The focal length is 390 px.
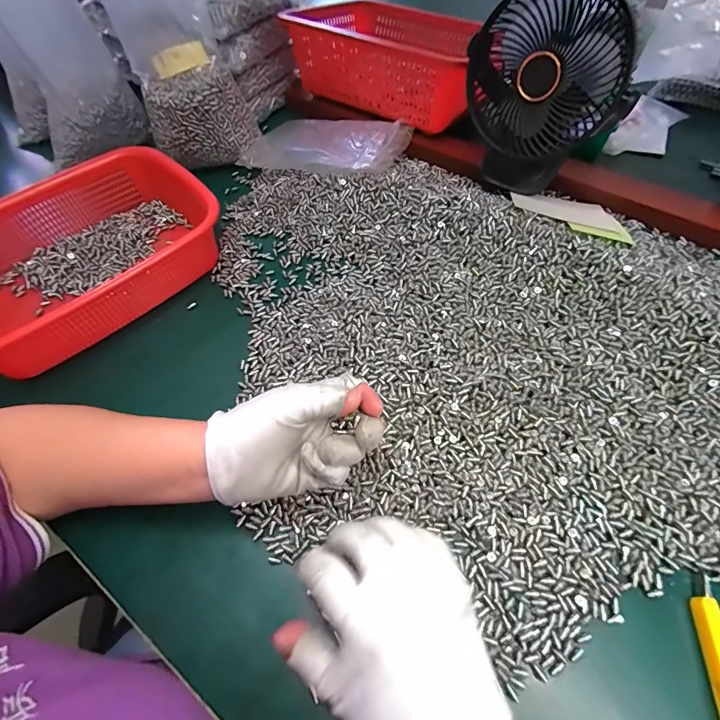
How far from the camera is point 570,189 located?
1.605 ft

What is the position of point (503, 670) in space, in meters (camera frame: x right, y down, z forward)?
(0.091, 0.197, 0.261)

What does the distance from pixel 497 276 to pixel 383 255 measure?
0.125 metres

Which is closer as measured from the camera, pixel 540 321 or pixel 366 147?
pixel 540 321

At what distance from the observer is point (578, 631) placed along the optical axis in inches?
10.75

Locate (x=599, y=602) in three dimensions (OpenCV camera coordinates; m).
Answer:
(0.163, 0.165, 0.281)

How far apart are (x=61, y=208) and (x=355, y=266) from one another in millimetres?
349

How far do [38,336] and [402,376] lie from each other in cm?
32.5

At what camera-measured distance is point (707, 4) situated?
644mm

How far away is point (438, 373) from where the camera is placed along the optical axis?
0.357 meters

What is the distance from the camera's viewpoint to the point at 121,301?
1.216 feet

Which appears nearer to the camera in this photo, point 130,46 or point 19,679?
point 19,679

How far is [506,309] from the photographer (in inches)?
15.91

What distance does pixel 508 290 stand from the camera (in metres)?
0.409

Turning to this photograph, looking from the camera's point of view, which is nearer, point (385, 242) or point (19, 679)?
point (19, 679)

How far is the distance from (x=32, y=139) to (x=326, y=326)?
59.4cm

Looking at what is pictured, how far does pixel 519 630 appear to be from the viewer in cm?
27.1

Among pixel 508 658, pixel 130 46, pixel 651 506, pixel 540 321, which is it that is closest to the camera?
pixel 508 658

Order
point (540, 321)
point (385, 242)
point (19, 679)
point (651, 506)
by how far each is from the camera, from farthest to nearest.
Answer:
1. point (385, 242)
2. point (540, 321)
3. point (651, 506)
4. point (19, 679)

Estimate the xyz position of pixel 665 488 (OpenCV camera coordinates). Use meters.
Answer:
(0.236, 0.098, 0.316)

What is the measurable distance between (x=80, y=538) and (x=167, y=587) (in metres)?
0.077

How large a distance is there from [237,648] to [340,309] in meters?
0.287

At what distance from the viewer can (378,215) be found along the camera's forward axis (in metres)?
0.455
